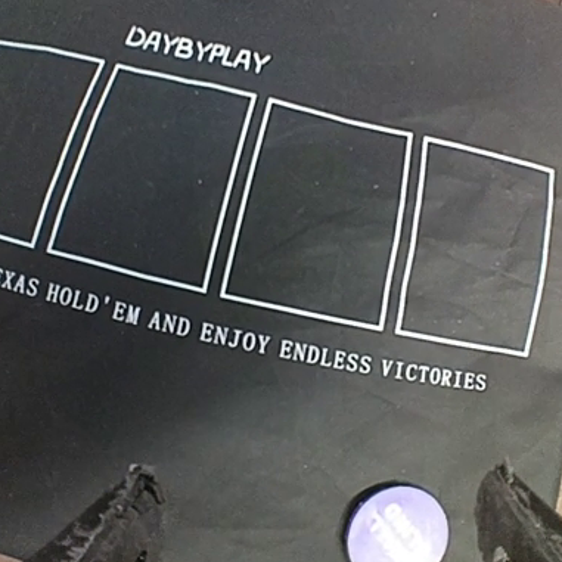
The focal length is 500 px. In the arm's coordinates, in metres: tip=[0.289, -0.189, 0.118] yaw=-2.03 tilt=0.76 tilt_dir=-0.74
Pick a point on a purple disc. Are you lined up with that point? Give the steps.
Purple disc: at (399, 528)
Going straight down, the gripper lands at: (261, 444)
Error right in the picture ≈ 0.058 m
Error up in the picture ≈ -0.040 m
Picture right, in the arm's axes = (cos(yaw), sin(yaw)) = (cos(-2.03), sin(-2.03)) = (-0.443, -0.896)
Picture up, in the arm's axes = (-sin(yaw), cos(yaw)) = (0.896, -0.443)
Move = error right × picture right + error up × picture up = 0.058 × (-0.443, -0.896) + (-0.040) × (0.896, -0.443) = (-0.062, -0.034) m
New position = tip + move = (0.289, -0.189) + (-0.062, -0.034) = (0.227, -0.223) m
Length of the move = √((-0.062)² + (-0.034)²) = 0.071 m
Lined up (within 0.02 m)? 0.071 ≥ 0.02, so no
